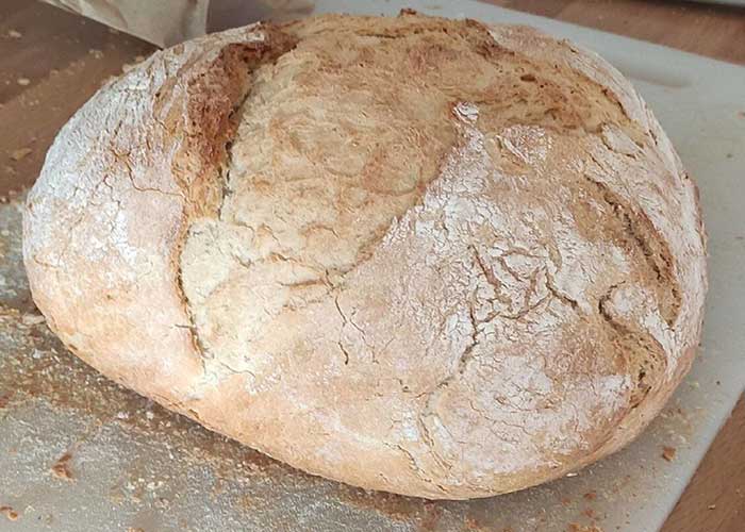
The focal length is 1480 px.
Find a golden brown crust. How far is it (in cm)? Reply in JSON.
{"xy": [381, 247], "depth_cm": 55.5}
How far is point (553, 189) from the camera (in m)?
0.570
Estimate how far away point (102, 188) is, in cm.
58.7
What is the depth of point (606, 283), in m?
0.564
